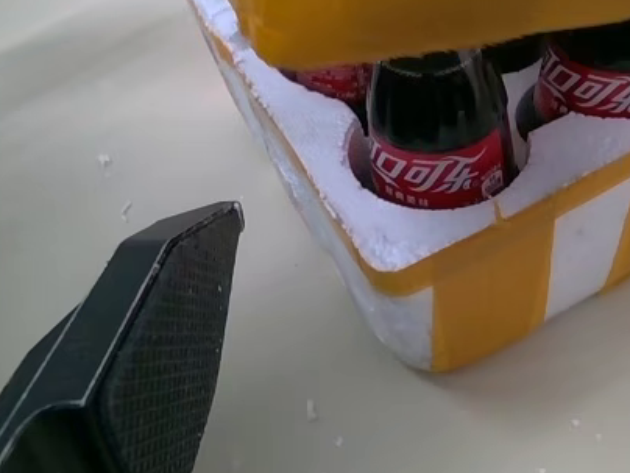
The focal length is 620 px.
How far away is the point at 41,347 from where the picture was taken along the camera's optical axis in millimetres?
66

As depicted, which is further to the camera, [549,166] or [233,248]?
[549,166]

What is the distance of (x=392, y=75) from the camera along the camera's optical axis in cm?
17.4

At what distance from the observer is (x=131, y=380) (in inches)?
2.58

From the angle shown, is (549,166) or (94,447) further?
(549,166)

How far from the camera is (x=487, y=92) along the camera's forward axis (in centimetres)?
17.5

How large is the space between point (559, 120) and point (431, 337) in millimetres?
86

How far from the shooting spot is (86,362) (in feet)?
0.207

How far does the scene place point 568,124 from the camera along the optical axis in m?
0.196

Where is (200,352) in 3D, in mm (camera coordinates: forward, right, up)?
(83, -15, -15)

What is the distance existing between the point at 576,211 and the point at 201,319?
14.9 centimetres

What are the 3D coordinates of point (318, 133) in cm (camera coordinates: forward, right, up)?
(21.8, 0.2, 3.7)

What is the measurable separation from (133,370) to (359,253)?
0.124 meters

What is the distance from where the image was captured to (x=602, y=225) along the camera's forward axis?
0.680 ft

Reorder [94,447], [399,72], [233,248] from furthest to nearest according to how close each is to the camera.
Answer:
[399,72]
[233,248]
[94,447]

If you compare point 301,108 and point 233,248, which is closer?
point 233,248

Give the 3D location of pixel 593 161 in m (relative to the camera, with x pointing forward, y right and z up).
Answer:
(0.183, 0.087, 0.023)

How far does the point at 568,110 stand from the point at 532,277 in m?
0.059

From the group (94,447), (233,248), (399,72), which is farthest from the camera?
(399,72)

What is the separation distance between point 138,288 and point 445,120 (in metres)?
0.122

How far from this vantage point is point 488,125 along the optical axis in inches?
7.00

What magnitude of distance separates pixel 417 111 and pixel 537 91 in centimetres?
6.1

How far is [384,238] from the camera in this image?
184 mm
